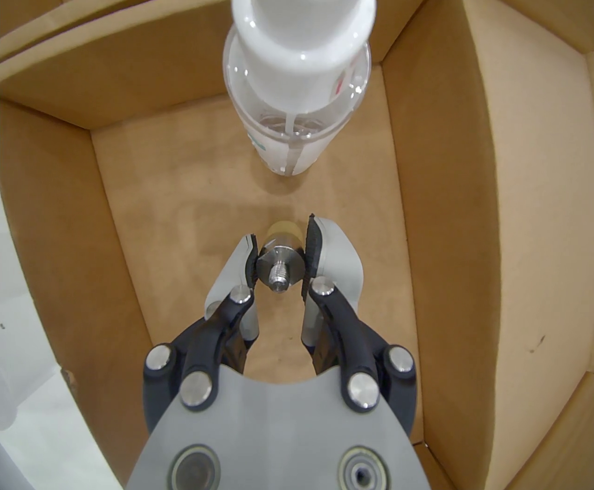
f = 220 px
What depth does the camera see the surface at (265, 346) at? [cm]
17.6
Roughly how far is the surface at (86, 286) from the white cap at (298, 88) in the actual scene? [cm]
15.8
The surface at (386, 331) vs the surface at (307, 194): how much deeper into the scene is the first? [cm]
2.4
Is the white cap at (298, 88) more in the foreground than the surface at (452, 435)? Write 1 for yes and 0 for no.
1
What distance separates the surface at (86, 286) from the camera? [cm]
12.5
depth from camera for the surface at (231, 137)
[cm]
14.7
How much distance separates the camera from the surface at (445, 157)? [cm]
11.6
